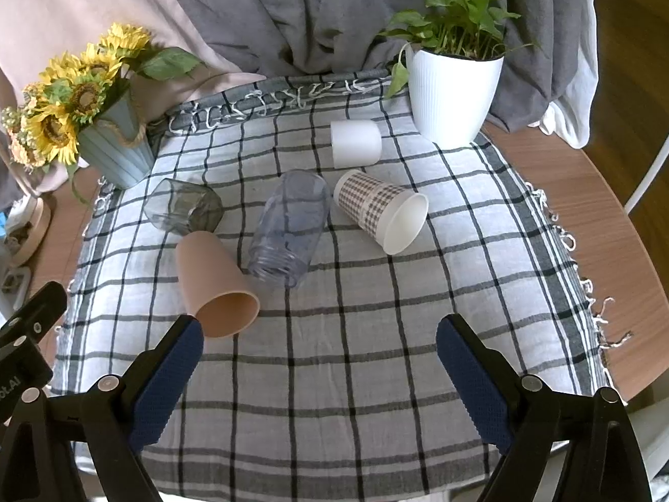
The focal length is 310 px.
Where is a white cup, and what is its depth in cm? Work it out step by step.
Pixel: (356, 142)
Opposite edges: (331, 145), (382, 141)
Span in pixels = √((382 - 331)² + (145 - 141)²) = 51 px
Actual span ≈ 6.8 cm
Distance from the camera = focal length × actual span / span in pixels = 310 × 6.8 / 51 = 41.3 cm
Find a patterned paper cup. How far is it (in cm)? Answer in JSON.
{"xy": [381, 210], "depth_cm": 31.3}
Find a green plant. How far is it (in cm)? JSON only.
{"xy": [455, 85], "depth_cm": 34.2}
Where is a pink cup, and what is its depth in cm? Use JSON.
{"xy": [213, 281], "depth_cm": 28.4}
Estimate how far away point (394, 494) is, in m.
0.203
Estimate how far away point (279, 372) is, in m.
0.290
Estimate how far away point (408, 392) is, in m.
0.260
